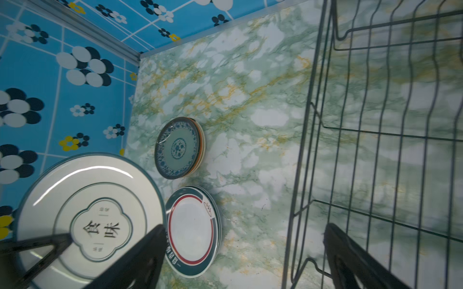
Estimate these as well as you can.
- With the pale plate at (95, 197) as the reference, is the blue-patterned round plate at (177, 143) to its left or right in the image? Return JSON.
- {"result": "right"}
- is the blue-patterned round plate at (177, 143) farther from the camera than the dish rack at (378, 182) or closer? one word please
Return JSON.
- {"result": "farther"}
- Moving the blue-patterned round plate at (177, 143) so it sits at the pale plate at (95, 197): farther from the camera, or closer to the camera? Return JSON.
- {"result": "closer"}
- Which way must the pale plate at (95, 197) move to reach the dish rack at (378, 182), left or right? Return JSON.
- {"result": "right"}
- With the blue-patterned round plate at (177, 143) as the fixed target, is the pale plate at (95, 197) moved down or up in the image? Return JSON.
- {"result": "up"}
